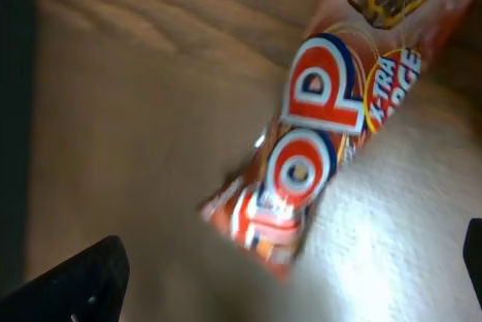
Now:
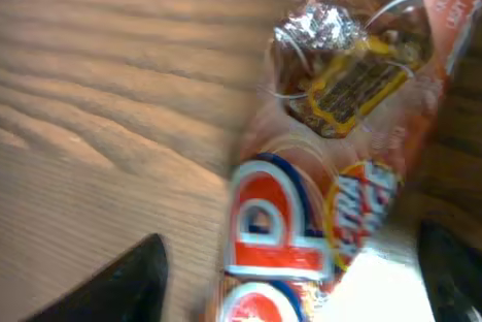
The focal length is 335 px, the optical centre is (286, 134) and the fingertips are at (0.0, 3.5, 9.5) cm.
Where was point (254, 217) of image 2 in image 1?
[310, 80]
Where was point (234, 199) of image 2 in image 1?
[295, 68]
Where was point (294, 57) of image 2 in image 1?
out of view
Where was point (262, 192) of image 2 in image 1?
[320, 62]
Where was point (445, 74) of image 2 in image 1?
out of view
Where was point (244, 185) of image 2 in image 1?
[307, 55]
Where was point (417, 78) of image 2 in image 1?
out of view
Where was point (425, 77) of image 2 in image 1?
out of view
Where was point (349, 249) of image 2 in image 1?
[378, 114]
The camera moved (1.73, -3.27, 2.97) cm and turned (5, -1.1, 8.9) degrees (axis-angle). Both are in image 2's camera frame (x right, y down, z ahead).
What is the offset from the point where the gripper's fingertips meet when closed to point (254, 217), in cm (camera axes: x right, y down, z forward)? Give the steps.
Match in image 1: (310, 80)
Lens distortion: small
Corrected for the turn = (310, 80) rotated by (-5, 1.1, -8.9) degrees = (310, 106)
Shift in y = 106 - 217 = -111 px
Pixels from centre = 106 - 134 = -28 px
Depth = (focal length * move down - pixels from centre * move ahead) / shift = (335 * (-3.27) - (-28) * 2.97) / (-111) = (-1095.45 - (-83.16)) / (-111) = -1012.29 / (-111) = 9.1 cm
Right of the camera = (x - centre x) * depth / focal length = (254 - 286) * 9.1 / 335 = -0.9 cm
Down from the camera = (y - centre y) * depth / focal length = (217 - 134) * 9.1 / 335 = 2.3 cm
From the fingertips = (right, down, depth) - fingertips = (-0.9, 2.3, 9.1) - (0.0, 3.5, 9.5) = (-0.9, -1.2, -0.4) cm
If I closed now, would that point be between the fingertips? maybe
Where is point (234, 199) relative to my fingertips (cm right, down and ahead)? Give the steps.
Match in image 1: (295, 68)
Lens distortion: small
Corrected for the turn = (295, 68) rotated by (-5, 1.1, -8.9) degrees = (293, 97)
Shift in y = 97 - 199 = -102 px
Pixels from centre = 97 - 134 = -37 px
Depth = (focal length * move down - pixels from centre * move ahead) / shift = (335 * (-3.27) - (-37) * 2.97) / (-102) = (-1095.45 - (-109.89)) / (-102) = -985.56 / (-102) = 9.7 cm
Right of the camera = (x - centre x) * depth / focal length = (234 - 286) * 9.7 / 335 = -1.5 cm
Down from the camera = (y - centre y) * depth / focal length = (199 - 134) * 9.7 / 335 = 1.9 cm
From the fingertips = (right, down, depth) - fingertips = (-1.5, 1.9, 9.7) - (0.0, 3.5, 9.5) = (-1.5, -1.6, 0.2) cm
If I closed now, would that point be between the fingertips? maybe
